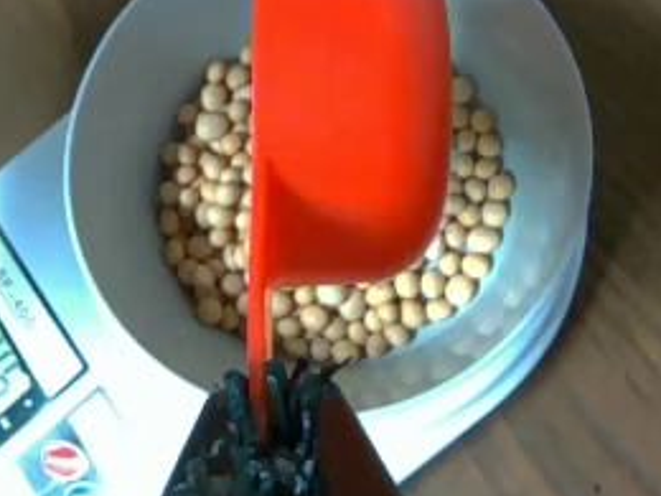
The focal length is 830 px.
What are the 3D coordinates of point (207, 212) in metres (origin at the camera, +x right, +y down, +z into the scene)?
(-0.033, -0.010, 0.217)

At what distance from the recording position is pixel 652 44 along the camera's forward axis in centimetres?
26.1

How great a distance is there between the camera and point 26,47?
293 millimetres

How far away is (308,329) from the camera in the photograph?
212 millimetres

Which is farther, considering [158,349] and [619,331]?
[619,331]

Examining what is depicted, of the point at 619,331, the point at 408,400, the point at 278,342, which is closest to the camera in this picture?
the point at 408,400

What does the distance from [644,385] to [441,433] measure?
63 mm

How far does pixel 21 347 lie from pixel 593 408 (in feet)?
0.566

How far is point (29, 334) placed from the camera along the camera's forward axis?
0.257 m

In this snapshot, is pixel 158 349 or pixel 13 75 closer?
pixel 158 349

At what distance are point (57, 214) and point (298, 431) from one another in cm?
19.2

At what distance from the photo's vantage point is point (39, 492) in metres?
0.253

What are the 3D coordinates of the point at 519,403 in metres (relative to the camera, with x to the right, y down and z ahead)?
(0.054, 0.044, 0.252)

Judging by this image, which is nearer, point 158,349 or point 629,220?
point 158,349

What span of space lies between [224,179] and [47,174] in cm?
7.8

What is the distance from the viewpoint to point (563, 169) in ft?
0.605

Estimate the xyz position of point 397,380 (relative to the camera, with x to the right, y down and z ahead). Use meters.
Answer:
(0.015, 0.030, 0.196)

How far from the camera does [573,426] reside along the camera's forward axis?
0.818 ft

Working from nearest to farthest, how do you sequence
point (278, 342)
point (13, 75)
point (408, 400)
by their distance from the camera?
1. point (408, 400)
2. point (278, 342)
3. point (13, 75)

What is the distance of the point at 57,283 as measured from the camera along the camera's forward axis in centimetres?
25.5

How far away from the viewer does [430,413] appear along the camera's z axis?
0.219 metres

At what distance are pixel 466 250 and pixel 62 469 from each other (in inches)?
5.44

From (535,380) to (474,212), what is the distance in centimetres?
6.4
